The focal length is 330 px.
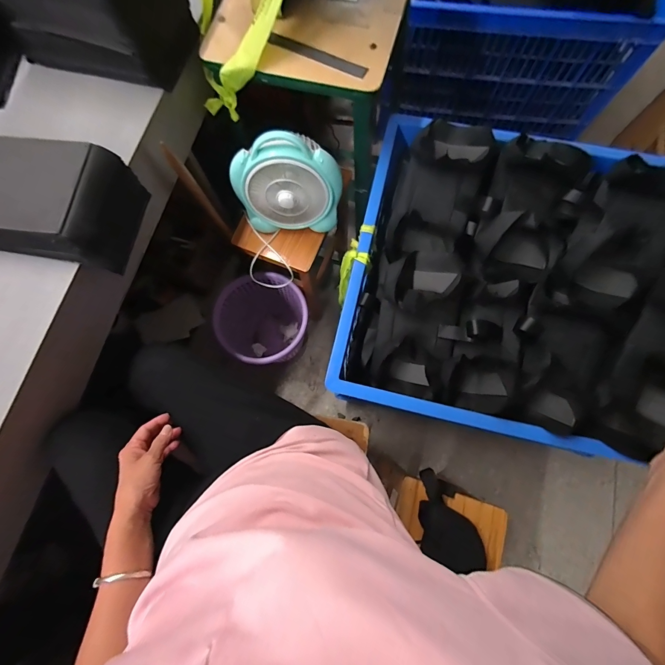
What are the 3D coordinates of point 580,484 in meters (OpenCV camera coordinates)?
(0.778, 0.477, 1.029)

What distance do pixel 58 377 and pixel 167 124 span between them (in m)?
0.480

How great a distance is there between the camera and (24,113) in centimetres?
59.5

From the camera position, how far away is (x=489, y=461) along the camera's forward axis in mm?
1067

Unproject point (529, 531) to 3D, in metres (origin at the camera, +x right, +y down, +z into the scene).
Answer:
(0.624, 0.632, 1.042)

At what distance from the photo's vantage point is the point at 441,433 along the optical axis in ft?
3.591

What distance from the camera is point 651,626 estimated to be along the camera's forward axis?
0.297 metres

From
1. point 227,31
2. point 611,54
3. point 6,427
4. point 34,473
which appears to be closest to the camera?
point 6,427

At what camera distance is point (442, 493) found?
2.234ft

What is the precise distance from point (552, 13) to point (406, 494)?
1.379 m

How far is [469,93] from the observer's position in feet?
3.894

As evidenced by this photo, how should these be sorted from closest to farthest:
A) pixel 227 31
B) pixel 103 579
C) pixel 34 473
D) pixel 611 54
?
pixel 103 579
pixel 34 473
pixel 227 31
pixel 611 54

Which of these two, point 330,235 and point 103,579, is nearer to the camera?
point 103,579

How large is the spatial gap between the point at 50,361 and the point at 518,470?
4.006 feet

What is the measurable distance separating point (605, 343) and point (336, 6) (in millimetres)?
785

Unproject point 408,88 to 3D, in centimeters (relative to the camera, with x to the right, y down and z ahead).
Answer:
(27.1, -86.9, 116.9)

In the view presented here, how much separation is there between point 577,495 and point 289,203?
3.974 ft

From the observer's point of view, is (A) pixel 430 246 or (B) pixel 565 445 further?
(A) pixel 430 246

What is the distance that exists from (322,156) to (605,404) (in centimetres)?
67.2

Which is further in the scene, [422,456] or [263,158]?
[422,456]

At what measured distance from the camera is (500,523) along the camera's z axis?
0.675 m

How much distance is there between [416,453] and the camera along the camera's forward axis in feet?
3.670

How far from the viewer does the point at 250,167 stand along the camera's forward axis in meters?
0.679
